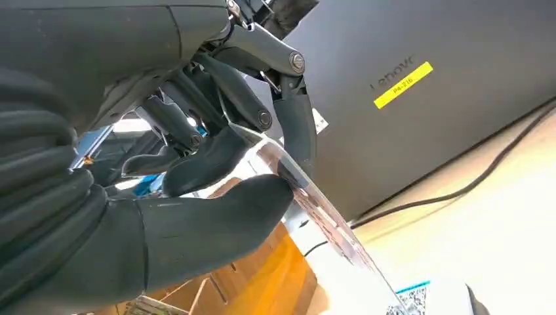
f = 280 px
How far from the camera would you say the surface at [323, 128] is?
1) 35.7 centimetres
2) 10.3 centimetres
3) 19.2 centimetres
1
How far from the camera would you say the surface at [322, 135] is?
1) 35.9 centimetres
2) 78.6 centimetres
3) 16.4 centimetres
1
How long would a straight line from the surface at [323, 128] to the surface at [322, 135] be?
0.9 centimetres
